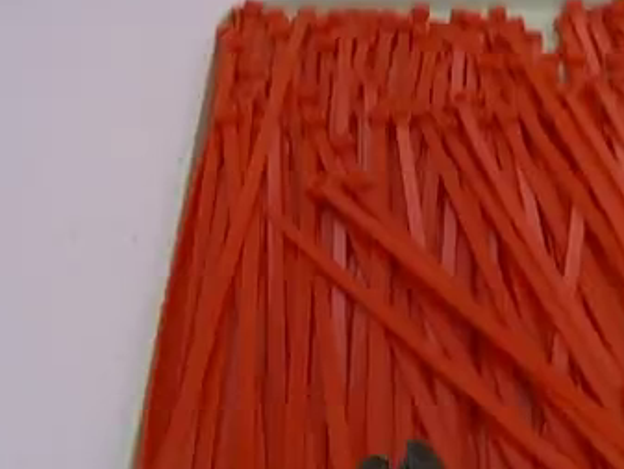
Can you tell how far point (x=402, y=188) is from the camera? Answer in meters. Approx. 0.289 m
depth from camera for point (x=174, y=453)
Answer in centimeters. Approx. 22.1 cm
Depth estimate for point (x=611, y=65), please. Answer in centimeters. Approx. 33.6 cm
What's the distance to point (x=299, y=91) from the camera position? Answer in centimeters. Approx. 33.3 cm
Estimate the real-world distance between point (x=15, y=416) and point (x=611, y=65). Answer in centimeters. Approx. 29.3 cm
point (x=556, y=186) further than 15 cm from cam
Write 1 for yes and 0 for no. 1
